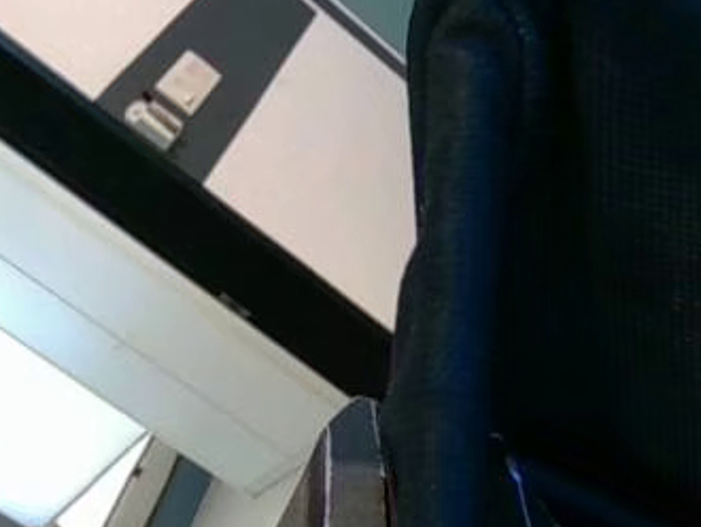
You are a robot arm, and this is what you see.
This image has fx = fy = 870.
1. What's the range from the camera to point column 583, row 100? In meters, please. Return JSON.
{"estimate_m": 0.091}
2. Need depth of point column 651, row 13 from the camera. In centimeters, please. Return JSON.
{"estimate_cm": 9.3}
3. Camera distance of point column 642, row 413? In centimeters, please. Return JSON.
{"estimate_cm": 9.6}
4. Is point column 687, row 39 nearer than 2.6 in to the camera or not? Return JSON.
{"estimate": false}
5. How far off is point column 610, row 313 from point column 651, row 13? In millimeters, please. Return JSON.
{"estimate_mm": 32}
